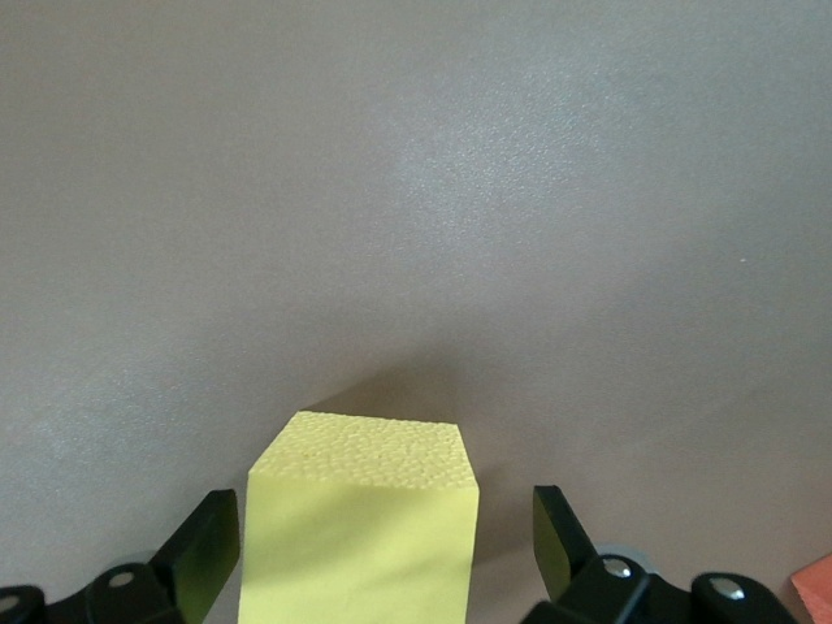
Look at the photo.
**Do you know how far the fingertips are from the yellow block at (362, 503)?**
Around 4.2 centimetres

